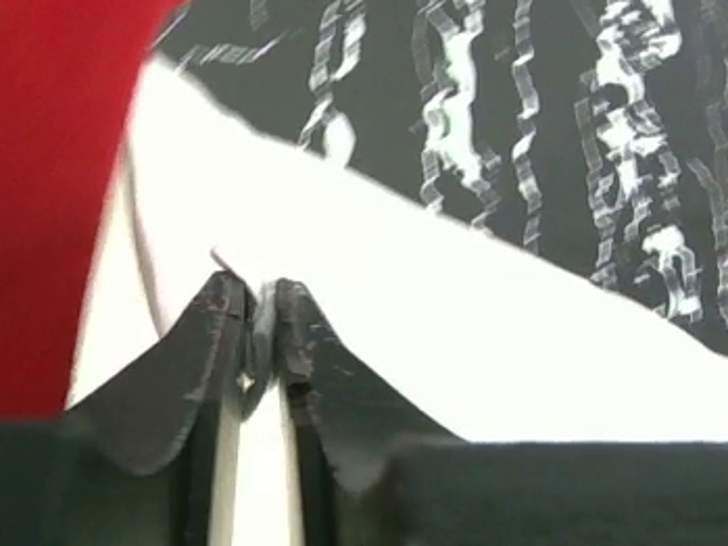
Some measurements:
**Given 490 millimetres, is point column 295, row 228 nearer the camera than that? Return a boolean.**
True

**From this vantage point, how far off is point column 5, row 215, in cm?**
12.7 centimetres

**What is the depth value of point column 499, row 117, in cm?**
32.8 centimetres

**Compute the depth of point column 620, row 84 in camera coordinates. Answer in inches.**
15.1 inches

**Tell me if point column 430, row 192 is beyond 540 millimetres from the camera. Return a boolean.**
False

